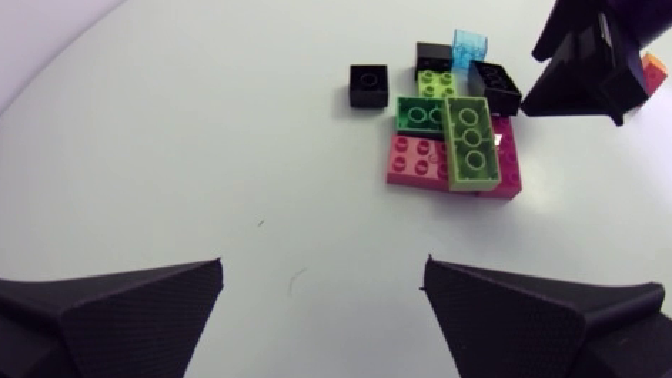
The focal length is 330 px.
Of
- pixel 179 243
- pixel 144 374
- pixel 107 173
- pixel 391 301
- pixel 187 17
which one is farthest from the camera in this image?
pixel 187 17

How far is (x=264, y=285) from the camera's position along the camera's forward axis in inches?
8.56

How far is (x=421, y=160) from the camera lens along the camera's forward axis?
21.9cm

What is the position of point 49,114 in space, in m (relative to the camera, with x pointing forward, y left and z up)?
(0.327, 0.419, 0.108)

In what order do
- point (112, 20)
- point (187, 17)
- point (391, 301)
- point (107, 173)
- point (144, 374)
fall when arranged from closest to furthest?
point (144, 374)
point (391, 301)
point (107, 173)
point (187, 17)
point (112, 20)

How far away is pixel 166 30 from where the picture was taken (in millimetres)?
347

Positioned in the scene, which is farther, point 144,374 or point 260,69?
point 260,69

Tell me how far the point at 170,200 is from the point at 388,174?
18.0 cm

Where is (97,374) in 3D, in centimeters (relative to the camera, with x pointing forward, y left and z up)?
(4.2, 4.6, -3.7)

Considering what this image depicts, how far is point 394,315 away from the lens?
202 mm

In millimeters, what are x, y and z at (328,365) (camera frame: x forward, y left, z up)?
(193, 4, -117)

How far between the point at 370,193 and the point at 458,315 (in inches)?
6.02

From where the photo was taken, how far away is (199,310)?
8.9 cm

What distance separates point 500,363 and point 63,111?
1.678 feet

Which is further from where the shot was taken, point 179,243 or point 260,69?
point 260,69

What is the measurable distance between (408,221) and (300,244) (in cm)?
7.8

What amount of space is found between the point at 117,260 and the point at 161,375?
8.80 inches

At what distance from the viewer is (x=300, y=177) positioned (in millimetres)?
246

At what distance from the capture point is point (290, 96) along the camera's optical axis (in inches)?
10.91

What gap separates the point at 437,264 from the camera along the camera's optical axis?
103mm

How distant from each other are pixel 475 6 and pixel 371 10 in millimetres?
125

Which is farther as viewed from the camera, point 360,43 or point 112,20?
point 112,20

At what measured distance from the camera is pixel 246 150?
26.1 centimetres
